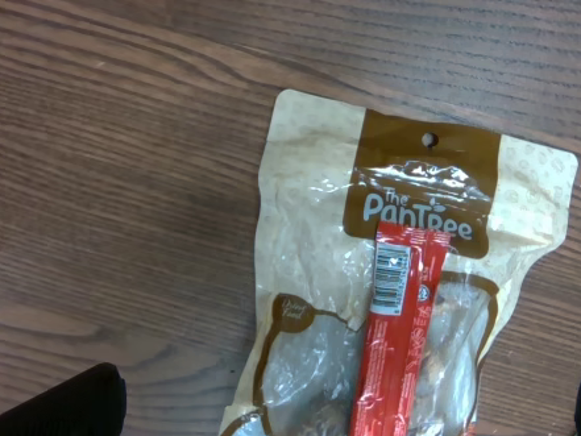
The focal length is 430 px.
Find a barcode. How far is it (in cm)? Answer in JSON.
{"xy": [393, 254], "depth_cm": 19.6}
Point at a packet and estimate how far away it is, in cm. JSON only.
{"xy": [361, 166], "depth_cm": 20.3}
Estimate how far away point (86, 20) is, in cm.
20.6
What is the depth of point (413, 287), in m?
0.20
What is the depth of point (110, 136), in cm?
21.7
